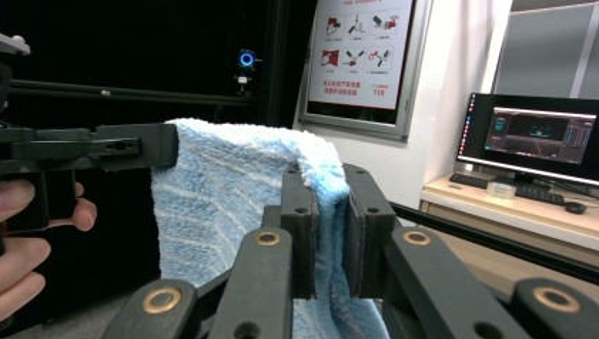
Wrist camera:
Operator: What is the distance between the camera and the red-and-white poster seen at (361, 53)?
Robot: Approximately 1449mm
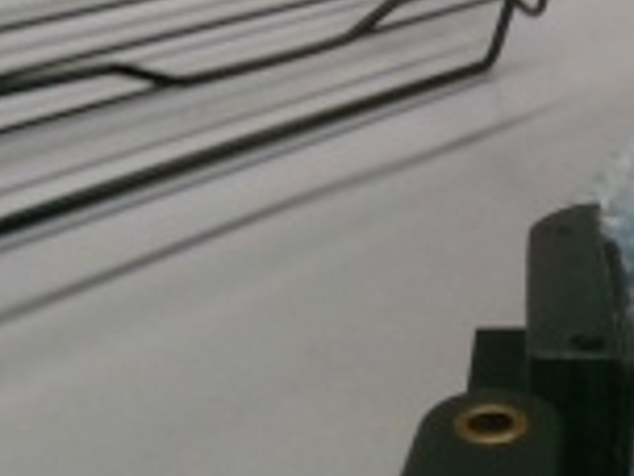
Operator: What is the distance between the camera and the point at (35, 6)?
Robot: Approximately 318mm
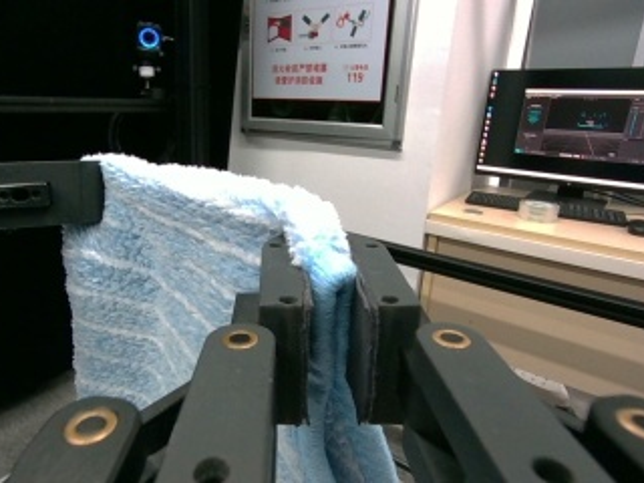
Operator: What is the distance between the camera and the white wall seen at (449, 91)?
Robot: Approximately 1277mm
